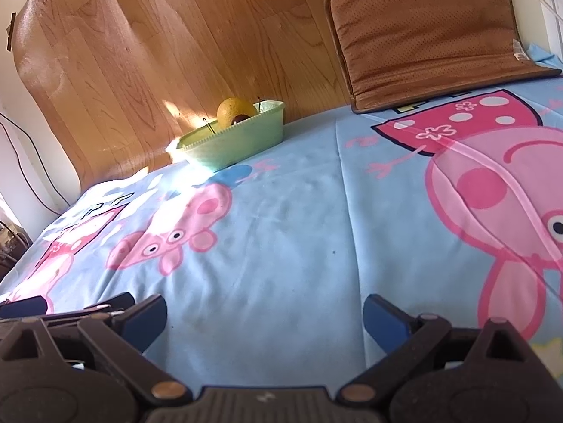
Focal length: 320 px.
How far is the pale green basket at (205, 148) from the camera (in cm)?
45.6
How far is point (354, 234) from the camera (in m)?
0.22
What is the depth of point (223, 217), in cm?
31.9
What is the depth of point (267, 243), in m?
0.25
